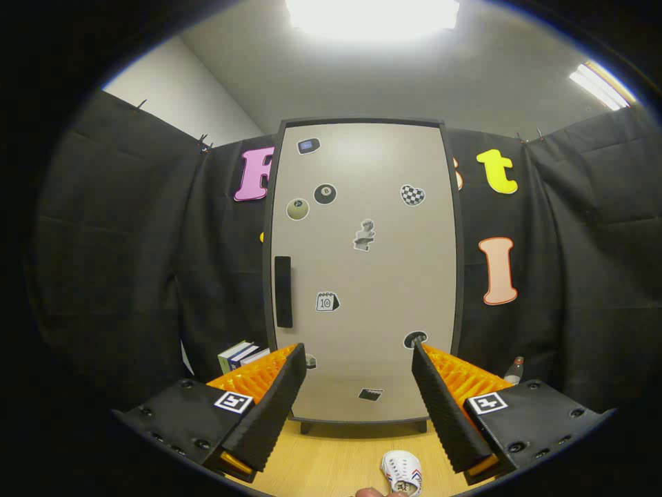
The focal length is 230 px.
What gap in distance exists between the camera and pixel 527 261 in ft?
2.08

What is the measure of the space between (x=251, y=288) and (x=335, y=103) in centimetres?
213.2

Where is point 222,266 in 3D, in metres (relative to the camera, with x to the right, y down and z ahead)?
(-0.474, 0.084, 0.899)

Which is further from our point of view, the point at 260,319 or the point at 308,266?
the point at 260,319

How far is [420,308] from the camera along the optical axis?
366mm

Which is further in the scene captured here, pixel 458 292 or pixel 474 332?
pixel 474 332

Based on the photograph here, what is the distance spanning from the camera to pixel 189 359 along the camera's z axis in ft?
2.80

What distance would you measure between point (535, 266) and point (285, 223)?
35.87 inches

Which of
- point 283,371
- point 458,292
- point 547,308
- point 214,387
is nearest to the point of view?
point 214,387

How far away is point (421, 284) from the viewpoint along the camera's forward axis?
1.212 feet

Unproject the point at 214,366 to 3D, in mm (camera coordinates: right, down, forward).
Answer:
(-589, 621, 834)

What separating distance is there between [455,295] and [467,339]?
1.736 ft

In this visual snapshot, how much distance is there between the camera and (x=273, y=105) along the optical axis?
192.8cm

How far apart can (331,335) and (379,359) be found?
0.346 ft

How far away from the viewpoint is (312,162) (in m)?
0.41

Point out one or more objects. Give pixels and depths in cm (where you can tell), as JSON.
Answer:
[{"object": "person", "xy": [369, 493]}, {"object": "wooden table", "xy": [340, 456]}, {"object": "dark vertical handle", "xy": [283, 291], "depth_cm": 37.3}, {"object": "shoe cabinet", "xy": [363, 277], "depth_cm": 38.3}, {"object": "small white shoe", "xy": [402, 471]}, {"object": "small bottle", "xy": [514, 371], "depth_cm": 52.5}]

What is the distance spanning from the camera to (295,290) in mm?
392

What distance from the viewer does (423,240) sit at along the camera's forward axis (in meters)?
0.38
